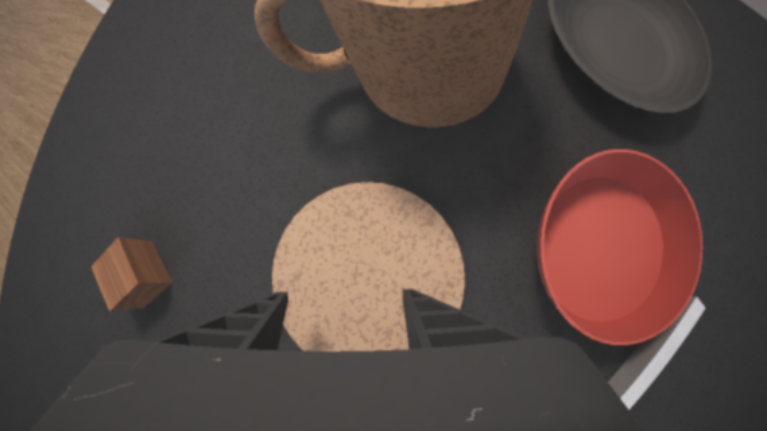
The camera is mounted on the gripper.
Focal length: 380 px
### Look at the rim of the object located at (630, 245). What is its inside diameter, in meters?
0.086 metres

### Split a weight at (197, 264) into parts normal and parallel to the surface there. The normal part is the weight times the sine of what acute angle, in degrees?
90°

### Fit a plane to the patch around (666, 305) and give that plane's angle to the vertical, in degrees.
11°

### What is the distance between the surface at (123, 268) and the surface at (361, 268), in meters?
0.136 metres

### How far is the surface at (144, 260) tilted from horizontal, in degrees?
90°

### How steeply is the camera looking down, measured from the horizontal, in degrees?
79°

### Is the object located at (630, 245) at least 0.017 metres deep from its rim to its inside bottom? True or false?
true

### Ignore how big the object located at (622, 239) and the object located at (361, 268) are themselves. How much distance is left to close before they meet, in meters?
0.036 metres

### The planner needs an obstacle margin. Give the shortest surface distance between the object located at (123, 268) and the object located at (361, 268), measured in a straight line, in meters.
0.072 metres

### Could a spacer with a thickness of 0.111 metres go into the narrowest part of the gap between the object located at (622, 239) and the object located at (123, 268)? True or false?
true

